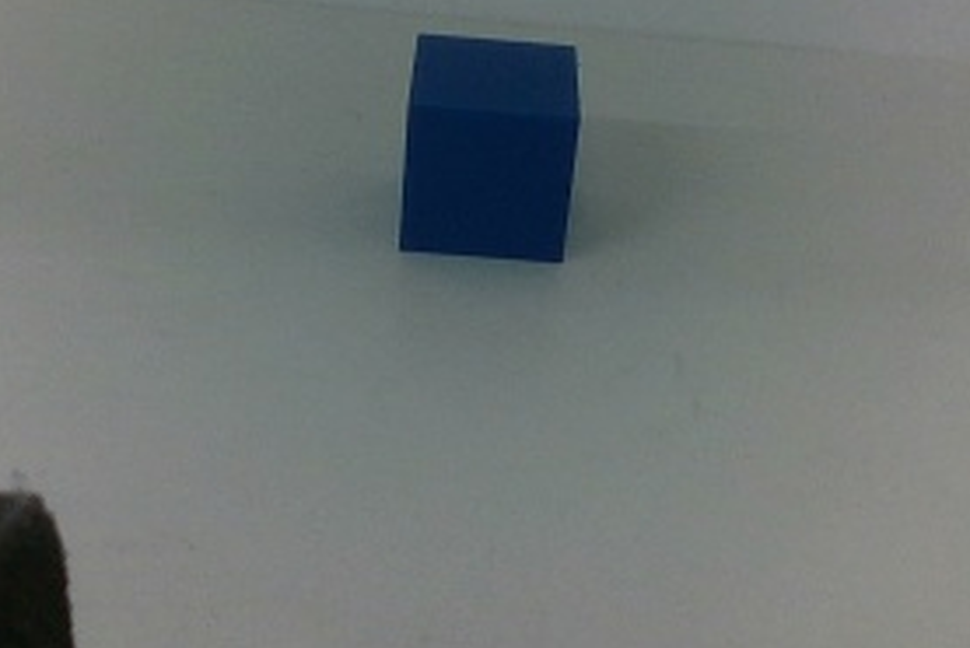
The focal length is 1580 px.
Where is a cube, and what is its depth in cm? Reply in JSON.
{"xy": [495, 85], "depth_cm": 47.7}
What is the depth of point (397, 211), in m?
0.51
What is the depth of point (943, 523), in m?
0.40
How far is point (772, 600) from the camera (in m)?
0.37
